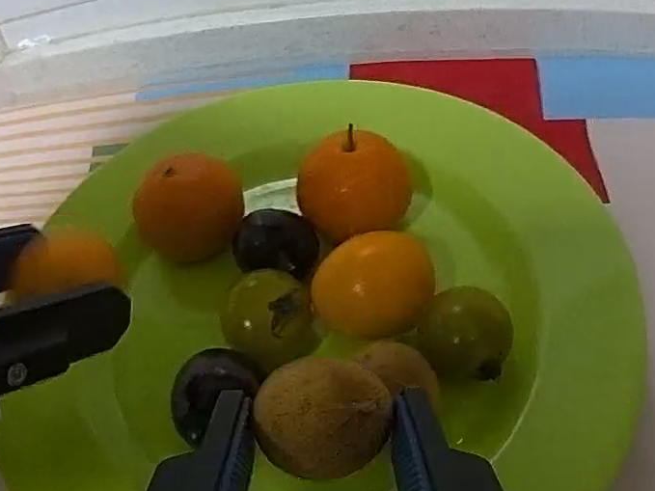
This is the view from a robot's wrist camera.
What width must the gripper clear to close on the dull yellow-brown fruit at 321,412? The dull yellow-brown fruit at 321,412: about 0.026 metres.
Which has more distance from the camera: the dull yellow-brown fruit at 321,412 or the green plate? The green plate, it's more distant.
